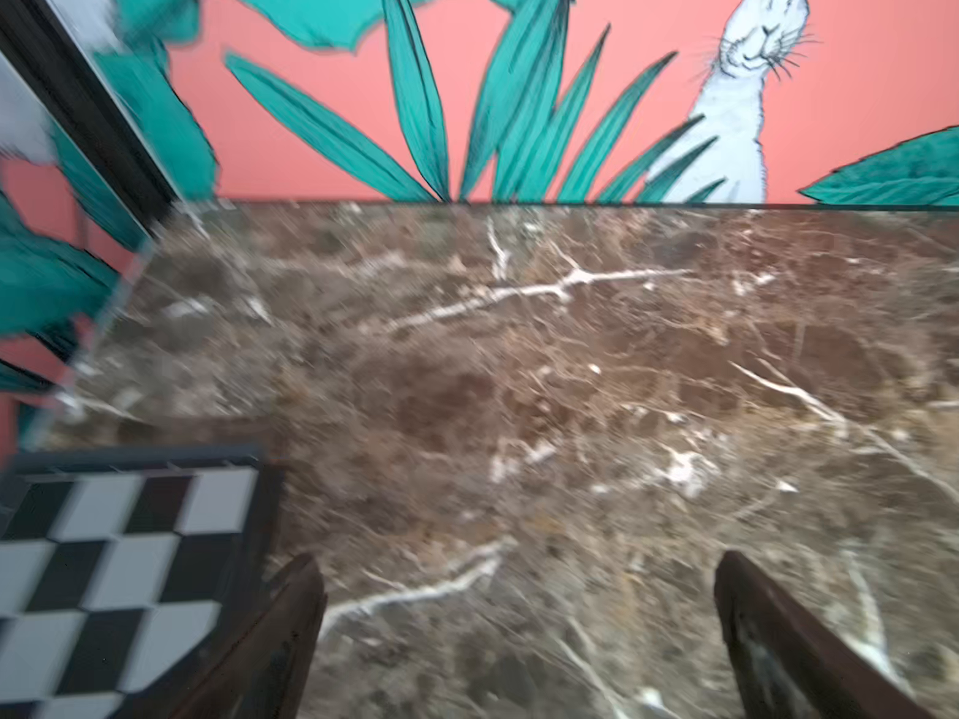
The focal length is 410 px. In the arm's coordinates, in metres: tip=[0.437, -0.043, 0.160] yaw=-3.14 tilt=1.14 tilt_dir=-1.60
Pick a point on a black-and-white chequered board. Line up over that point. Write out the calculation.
Black-and-white chequered board: at (95, 556)
Spot straight below the gripper: (497, 635)
Gap right in the image ≈ -0.183 m
Gap up in the image ≈ 0.024 m
Image right, in the arm's axes = (cos(yaw), sin(yaw)) = (cos(-3.14), sin(-3.14)) = (-1.000, -0.002)
Image up, in the arm's axes = (-sin(yaw), cos(yaw)) = (0.002, -1.000)
Move = gap right · image right + gap up · image up = -0.183 · (-1.000, -0.002) + 0.024 · (0.002, -1.000) = (0.183, -0.024) m
Target = tip + move = (0.437, -0.043) + (0.183, -0.024) = (0.620, -0.067) m
Distance to move = √(0.183² + (-0.024)²) = 0.185 m
Lined up before the move (within 0.02 m)? 0.185 ≥ 0.02, so no
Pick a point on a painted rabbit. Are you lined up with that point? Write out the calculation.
Painted rabbit: at (746, 79)
Spot straight below the gripper: (497, 635)
Gap right in the image ≈ 0.210 m
Gap up in the image ≈ 0.377 m
Image right, in the arm's axes = (cos(yaw), sin(yaw)) = (cos(-3.14), sin(-3.14)) = (-1.000, -0.002)
Image up, in the arm's axes = (-sin(yaw), cos(yaw)) = (0.002, -1.000)
Move = gap right · image right + gap up · image up = 0.210 · (-1.000, -0.002) + 0.377 · (0.002, -1.000) = (-0.209, -0.377) m
Target = tip + move = (0.437, -0.043) + (-0.209, -0.377) = (0.228, -0.420) m
Distance to move = √((-0.209)² + (-0.377)²) = 0.431 m
Lined up (within 0.02 m)? 0.431 ≥ 0.02, so no
